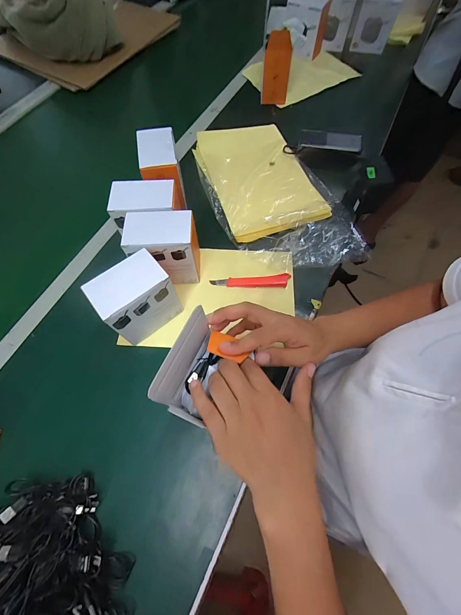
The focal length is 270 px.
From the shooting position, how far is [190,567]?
12.98 inches

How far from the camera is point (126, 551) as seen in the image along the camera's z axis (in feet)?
1.092

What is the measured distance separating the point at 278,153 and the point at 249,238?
245mm

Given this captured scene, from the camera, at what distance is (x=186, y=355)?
28.0cm

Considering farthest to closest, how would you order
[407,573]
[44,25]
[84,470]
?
[44,25], [84,470], [407,573]

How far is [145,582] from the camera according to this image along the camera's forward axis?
324 millimetres

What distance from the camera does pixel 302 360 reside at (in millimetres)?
314

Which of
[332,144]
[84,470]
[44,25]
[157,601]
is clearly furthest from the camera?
[44,25]

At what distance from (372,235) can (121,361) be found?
136.5 cm

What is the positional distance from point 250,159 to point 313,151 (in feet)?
0.435

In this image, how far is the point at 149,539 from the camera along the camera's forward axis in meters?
0.340

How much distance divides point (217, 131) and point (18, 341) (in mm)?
560

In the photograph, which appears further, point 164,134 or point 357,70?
point 357,70

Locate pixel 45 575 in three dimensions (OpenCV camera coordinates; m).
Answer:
(-0.196, 0.284, 0.298)

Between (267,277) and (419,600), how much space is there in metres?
0.384

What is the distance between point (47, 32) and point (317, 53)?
744 mm

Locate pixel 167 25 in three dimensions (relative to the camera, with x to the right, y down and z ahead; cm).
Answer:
(-19.9, -90.3, 85.0)

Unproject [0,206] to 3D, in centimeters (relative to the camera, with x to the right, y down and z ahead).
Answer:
(-60.1, -26.5, 71.4)

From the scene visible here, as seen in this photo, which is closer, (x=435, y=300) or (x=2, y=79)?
(x=435, y=300)

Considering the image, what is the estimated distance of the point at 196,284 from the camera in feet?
1.564

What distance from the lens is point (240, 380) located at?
27.4 cm

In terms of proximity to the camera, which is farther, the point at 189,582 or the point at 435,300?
the point at 435,300

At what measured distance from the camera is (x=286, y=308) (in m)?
0.469
